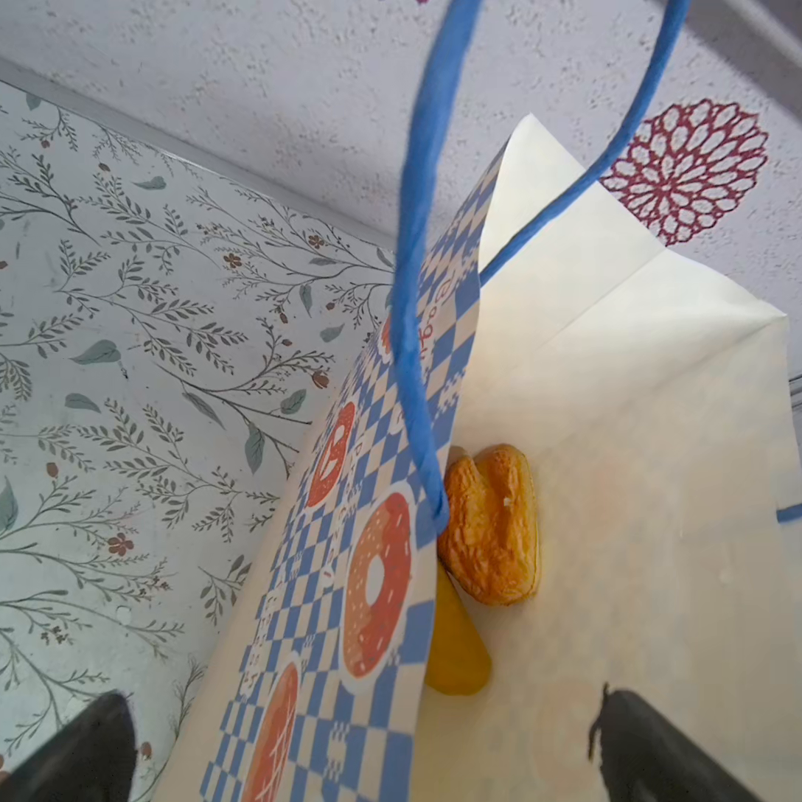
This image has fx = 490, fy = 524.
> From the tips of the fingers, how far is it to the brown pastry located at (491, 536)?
Approx. 237 mm.
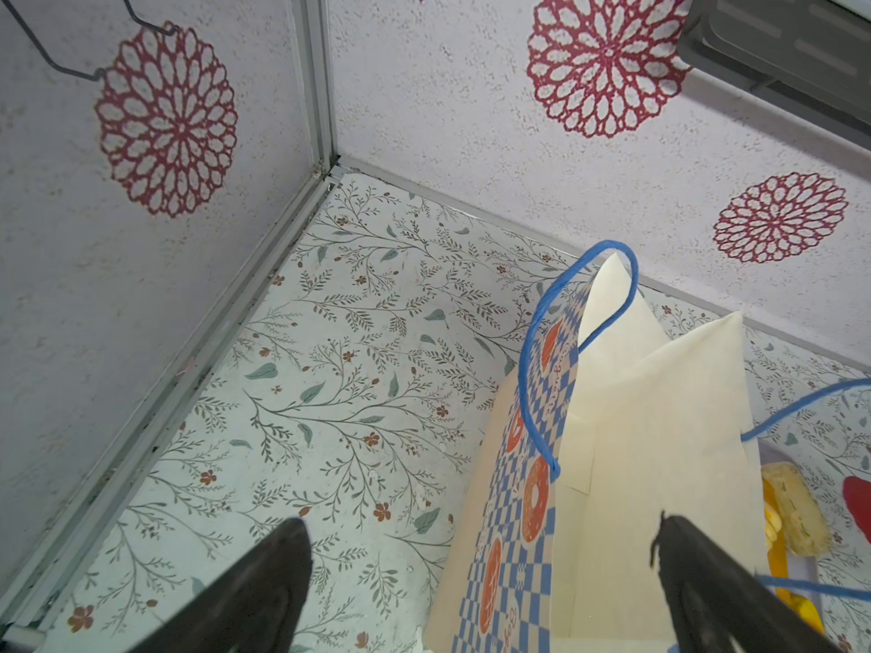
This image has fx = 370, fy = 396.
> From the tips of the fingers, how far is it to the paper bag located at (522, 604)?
Approx. 127 mm.
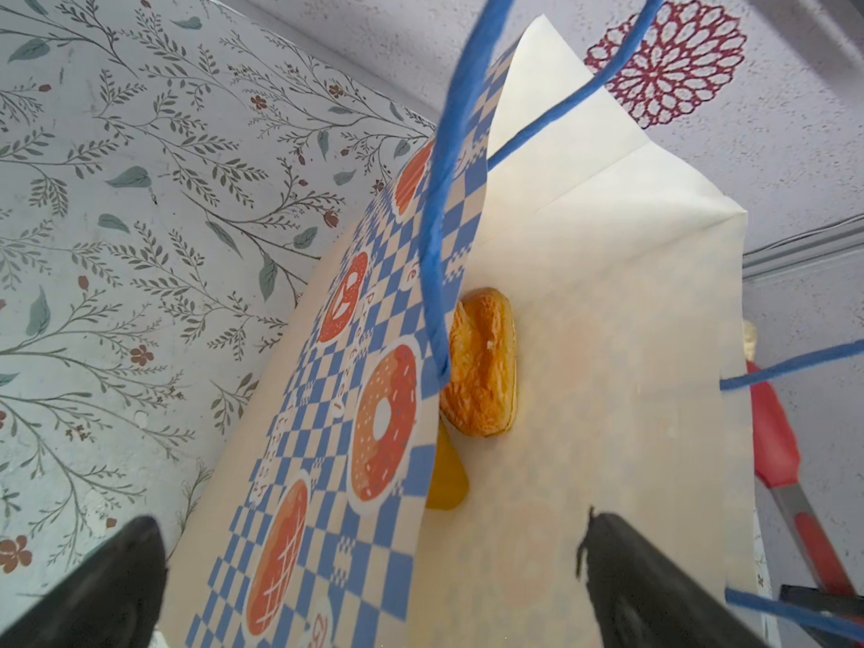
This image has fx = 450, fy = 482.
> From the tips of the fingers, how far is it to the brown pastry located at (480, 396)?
Approx. 241 mm.
